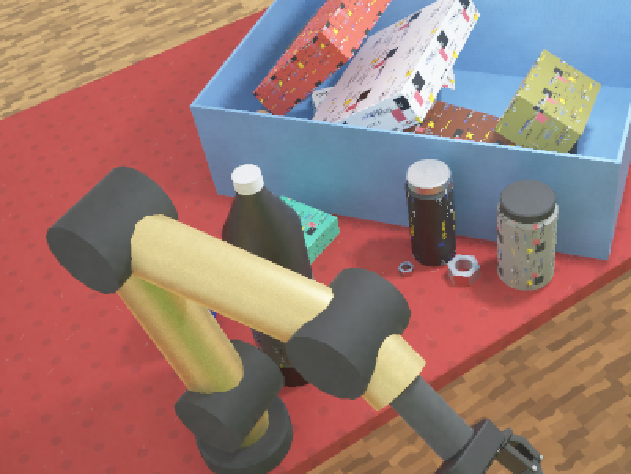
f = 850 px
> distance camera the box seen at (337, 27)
1145 millimeters.
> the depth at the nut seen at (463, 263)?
1155 millimeters.
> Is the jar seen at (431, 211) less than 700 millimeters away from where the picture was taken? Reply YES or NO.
NO.
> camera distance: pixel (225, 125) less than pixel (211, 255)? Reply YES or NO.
NO.
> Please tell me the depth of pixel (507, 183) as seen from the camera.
1108 millimeters.
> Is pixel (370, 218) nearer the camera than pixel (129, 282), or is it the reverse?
Pixel (129, 282).
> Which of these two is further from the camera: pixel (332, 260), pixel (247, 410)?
Pixel (332, 260).
